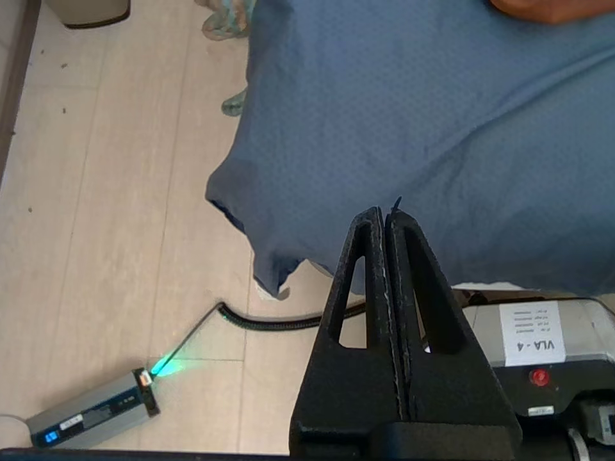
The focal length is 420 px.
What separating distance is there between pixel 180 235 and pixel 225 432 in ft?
1.357

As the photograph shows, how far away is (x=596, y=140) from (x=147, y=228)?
0.820 metres

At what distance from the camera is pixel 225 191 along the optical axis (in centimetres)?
44.1

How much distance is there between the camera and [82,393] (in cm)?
84.4

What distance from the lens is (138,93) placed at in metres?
0.964

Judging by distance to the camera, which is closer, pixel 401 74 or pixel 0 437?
pixel 401 74

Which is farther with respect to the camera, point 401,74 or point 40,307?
point 40,307

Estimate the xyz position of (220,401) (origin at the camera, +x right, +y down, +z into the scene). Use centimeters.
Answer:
(-17.4, 34.7, 85.6)

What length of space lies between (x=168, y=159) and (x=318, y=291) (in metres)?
0.437

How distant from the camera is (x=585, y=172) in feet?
1.088

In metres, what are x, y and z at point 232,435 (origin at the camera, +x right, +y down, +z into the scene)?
(-0.148, 0.411, 0.844)

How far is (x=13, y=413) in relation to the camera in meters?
0.842

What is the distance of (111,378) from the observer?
85.1cm

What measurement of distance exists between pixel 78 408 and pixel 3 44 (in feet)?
2.172

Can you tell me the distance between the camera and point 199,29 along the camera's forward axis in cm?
101.2

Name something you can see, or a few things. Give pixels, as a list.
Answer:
- brown shorts (564,6)
- black cable (282,324)

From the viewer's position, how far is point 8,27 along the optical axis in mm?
789
